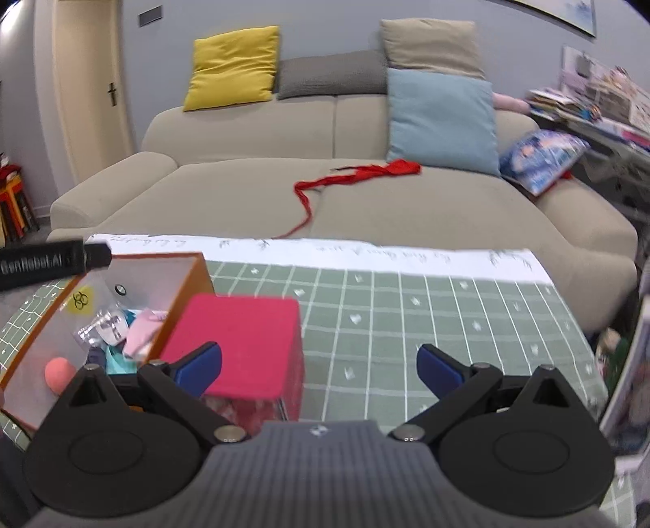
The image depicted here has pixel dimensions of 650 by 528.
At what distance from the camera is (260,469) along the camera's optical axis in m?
0.05

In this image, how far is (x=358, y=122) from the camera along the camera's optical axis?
3.568 feet

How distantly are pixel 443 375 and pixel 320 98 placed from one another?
4.103 feet

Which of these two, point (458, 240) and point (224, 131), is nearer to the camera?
point (458, 240)

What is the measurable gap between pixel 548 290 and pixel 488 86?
92.9 centimetres

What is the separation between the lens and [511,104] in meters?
1.00

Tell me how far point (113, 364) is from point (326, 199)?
62.7cm

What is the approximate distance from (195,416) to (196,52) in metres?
1.58

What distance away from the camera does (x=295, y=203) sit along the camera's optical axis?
2.530ft

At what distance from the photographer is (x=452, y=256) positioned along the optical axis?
557mm

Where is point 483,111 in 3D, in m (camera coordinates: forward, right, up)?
(0.904, 0.612, 0.608)

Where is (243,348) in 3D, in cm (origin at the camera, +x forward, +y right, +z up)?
(24.8, -6.5, -6.3)

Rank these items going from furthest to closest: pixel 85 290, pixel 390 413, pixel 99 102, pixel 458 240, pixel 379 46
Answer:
pixel 99 102, pixel 379 46, pixel 458 240, pixel 85 290, pixel 390 413

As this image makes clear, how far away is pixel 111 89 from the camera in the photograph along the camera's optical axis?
1.98m

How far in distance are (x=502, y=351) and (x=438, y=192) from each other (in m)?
0.55

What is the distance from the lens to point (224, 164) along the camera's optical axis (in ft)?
3.61

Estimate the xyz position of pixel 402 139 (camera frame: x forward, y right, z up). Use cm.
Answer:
(96.9, 28.8, 47.1)

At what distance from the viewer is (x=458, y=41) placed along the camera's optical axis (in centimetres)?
90.3

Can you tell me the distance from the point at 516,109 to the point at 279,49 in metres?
1.11

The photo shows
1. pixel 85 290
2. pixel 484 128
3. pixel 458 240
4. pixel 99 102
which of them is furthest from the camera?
pixel 99 102

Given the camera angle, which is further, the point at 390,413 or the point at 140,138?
the point at 140,138

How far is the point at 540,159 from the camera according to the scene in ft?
2.56

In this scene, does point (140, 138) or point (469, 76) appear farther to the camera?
point (140, 138)
